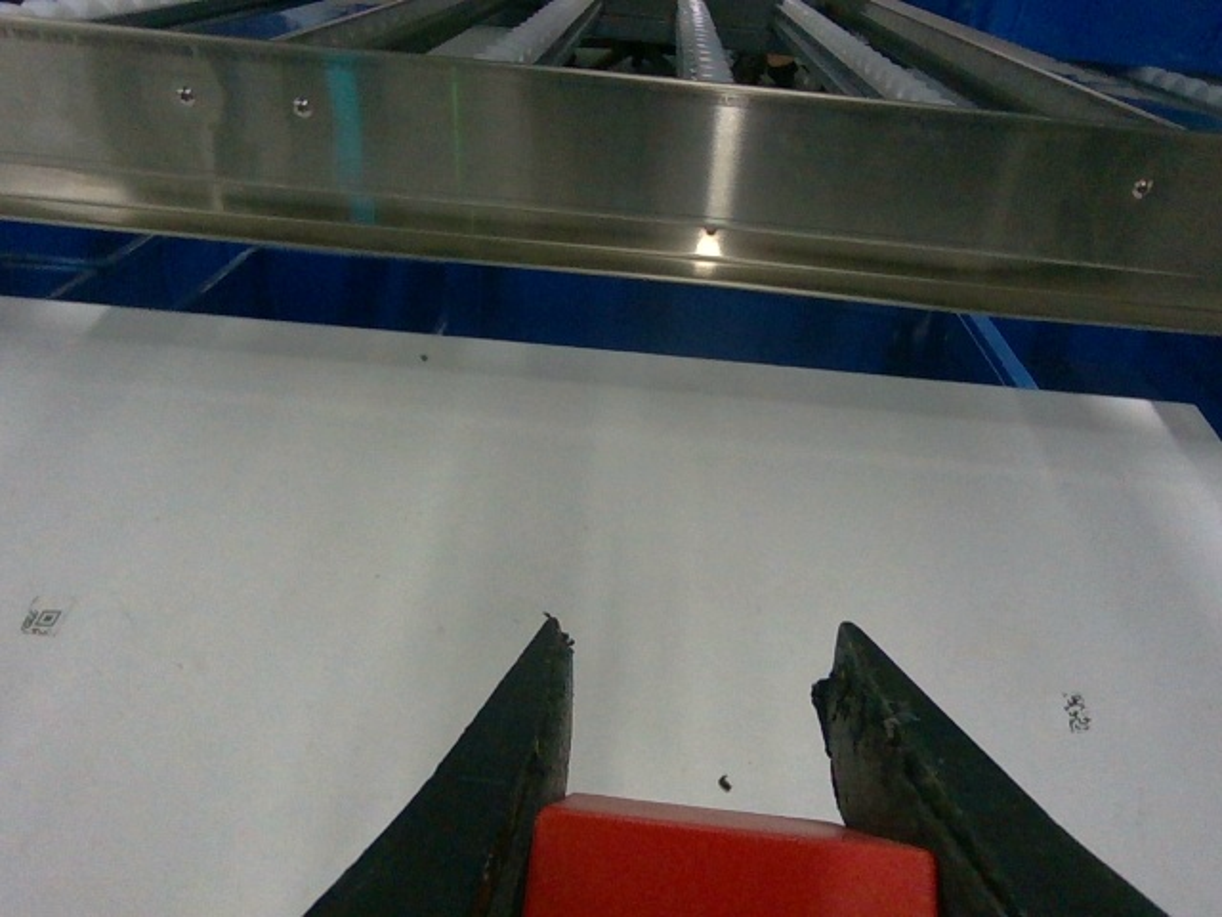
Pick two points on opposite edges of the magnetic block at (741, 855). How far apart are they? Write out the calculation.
Physical span ≈ 3.5 cm
Edges: (531, 855), (932, 855)
Span in pixels = 932 - 531 = 401 px
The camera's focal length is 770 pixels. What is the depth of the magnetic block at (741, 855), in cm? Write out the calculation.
Distance = focal length × physical span / span in pixels = 770 × 3.5 / 401 = 6.7 cm
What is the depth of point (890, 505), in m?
0.424
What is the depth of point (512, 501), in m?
0.404
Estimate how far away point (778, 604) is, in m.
0.372
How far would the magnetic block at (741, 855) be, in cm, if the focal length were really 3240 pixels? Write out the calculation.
Distance = focal length × physical span / span in pixels = 3240 × 3.5 / 401 = 28.3 cm
